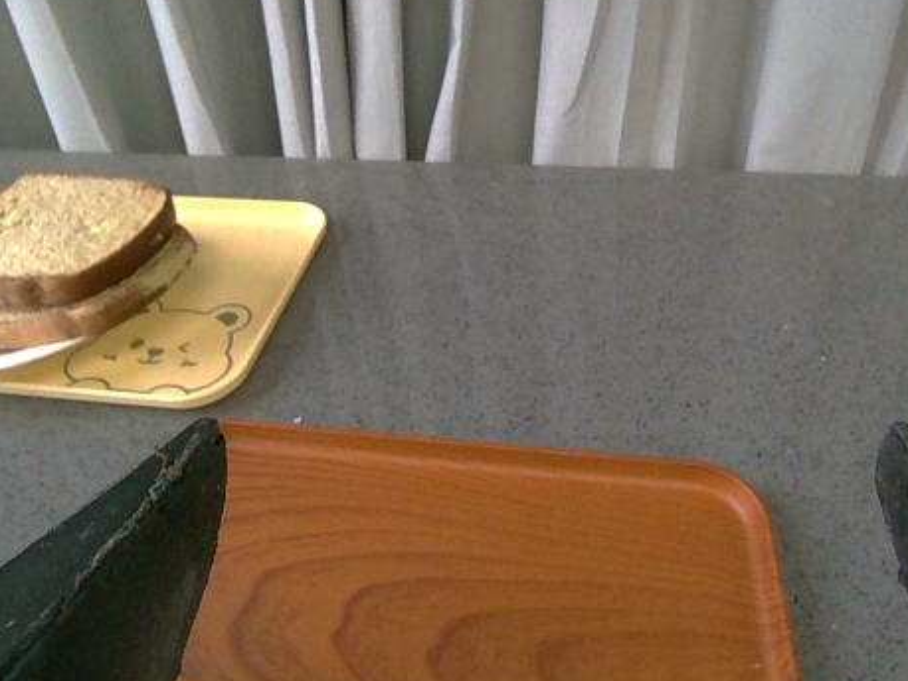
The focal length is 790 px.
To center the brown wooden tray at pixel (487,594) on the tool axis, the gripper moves 8 mm left and 231 mm down.
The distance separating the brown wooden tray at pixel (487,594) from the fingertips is 277 mm.
